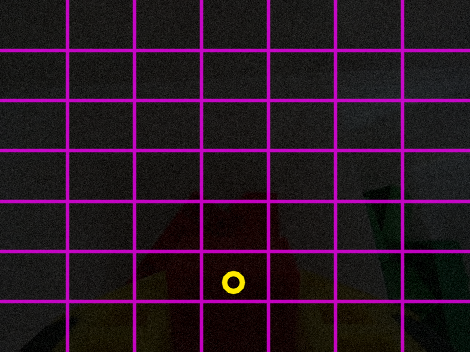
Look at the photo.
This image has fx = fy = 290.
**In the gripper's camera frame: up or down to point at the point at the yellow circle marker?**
up

